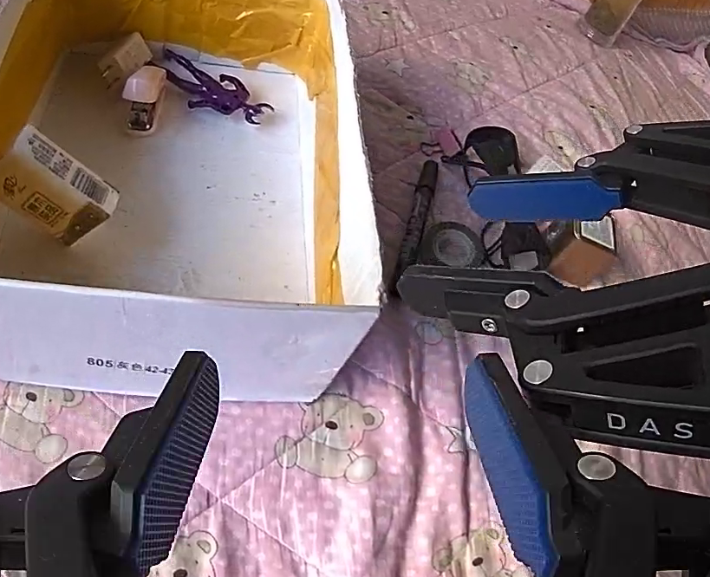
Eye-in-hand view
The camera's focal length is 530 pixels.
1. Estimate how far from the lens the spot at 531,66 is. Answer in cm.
59.3 centimeters
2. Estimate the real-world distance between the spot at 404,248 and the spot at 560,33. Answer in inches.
20.5 inches
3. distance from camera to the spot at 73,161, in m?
0.276 meters
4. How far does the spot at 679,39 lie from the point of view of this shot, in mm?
792 millimeters
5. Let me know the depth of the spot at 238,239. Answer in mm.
360 millimeters
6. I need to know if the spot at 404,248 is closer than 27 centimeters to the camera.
no
